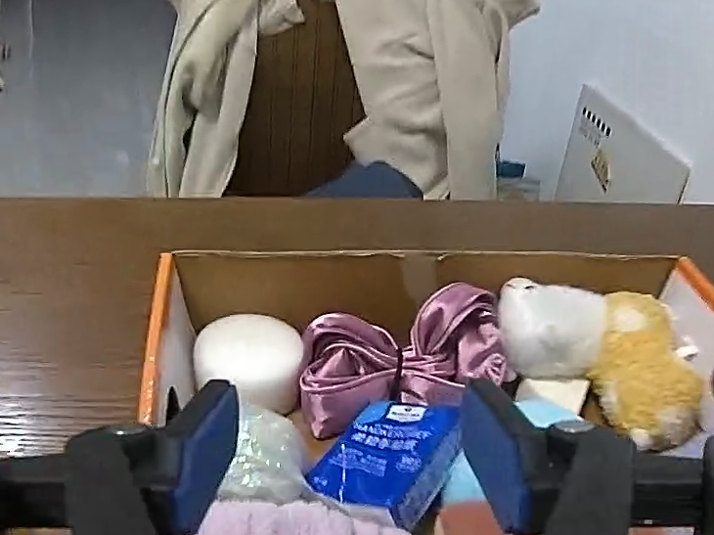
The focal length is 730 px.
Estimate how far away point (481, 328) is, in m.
0.403
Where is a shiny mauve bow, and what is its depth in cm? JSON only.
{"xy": [357, 365], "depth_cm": 38.9}
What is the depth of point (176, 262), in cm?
39.5
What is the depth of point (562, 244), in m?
0.594
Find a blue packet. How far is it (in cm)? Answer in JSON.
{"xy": [390, 462], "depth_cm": 32.2}
